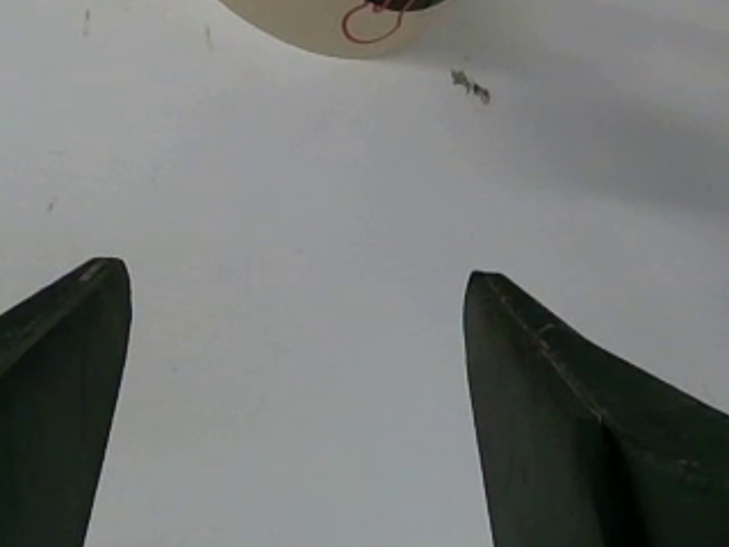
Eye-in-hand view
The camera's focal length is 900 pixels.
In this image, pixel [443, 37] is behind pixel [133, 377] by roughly 0.183 meters.
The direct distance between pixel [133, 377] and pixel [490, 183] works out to 0.246 meters.
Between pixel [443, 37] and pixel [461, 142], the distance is 0.076 meters.
